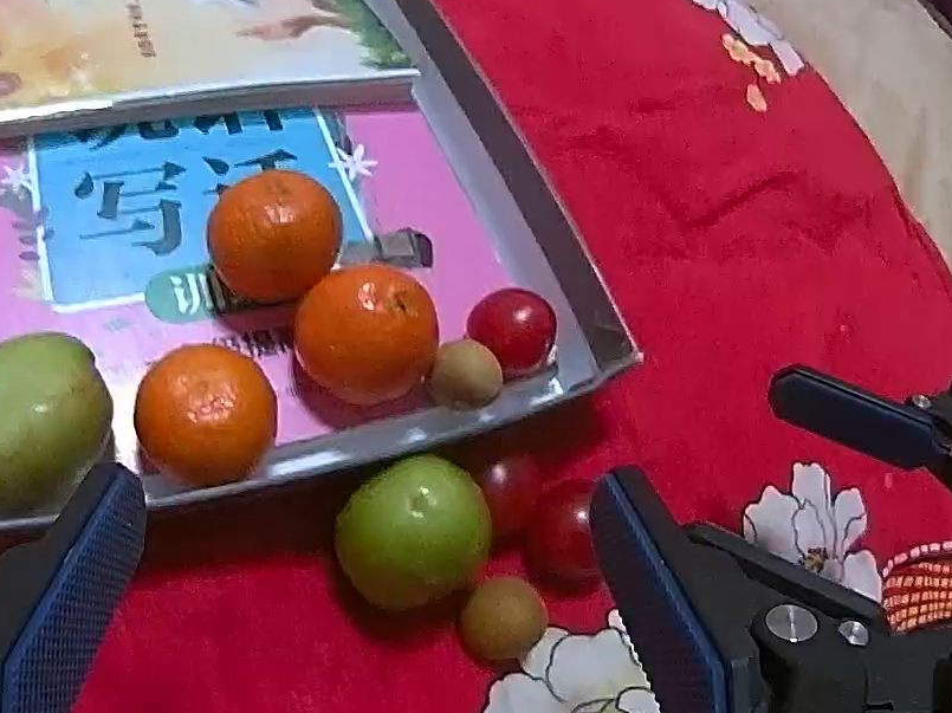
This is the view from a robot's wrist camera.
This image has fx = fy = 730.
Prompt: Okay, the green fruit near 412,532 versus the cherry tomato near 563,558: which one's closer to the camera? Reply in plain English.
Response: It looks like the green fruit is nearer.

